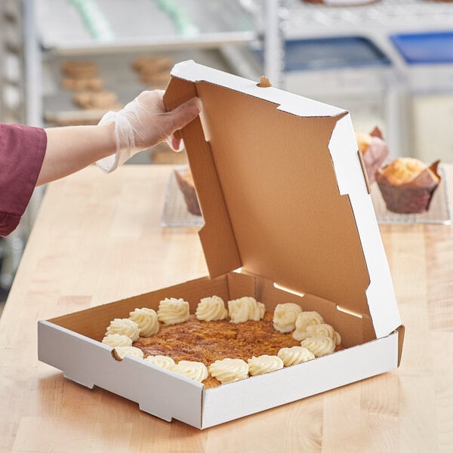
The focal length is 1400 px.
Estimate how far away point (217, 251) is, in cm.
168.5
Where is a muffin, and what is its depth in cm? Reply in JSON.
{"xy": [408, 185], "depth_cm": 193.0}
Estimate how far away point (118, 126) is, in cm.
163.5
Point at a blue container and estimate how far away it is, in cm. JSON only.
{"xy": [332, 53], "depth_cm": 321.6}
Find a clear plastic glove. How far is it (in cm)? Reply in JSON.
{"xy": [146, 126], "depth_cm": 164.8}
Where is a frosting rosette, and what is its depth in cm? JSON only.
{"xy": [322, 332], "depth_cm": 152.9}
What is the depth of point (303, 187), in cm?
152.3
